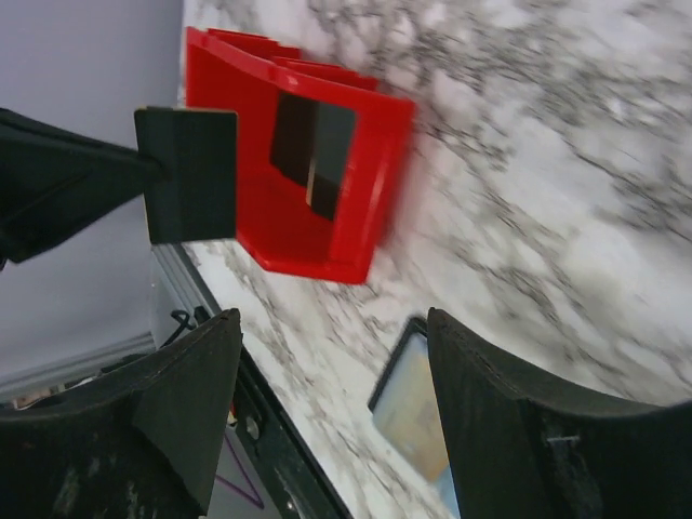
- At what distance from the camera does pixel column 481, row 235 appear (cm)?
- Approx. 23.8cm.
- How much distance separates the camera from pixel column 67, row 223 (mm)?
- Approx. 229mm.
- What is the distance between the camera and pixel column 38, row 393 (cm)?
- Approx. 73.0cm.
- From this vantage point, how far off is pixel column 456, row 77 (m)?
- Approx. 0.231m.
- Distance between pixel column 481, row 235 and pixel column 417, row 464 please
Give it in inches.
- Approx. 6.7in.
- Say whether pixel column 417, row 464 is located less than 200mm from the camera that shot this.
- Nope.
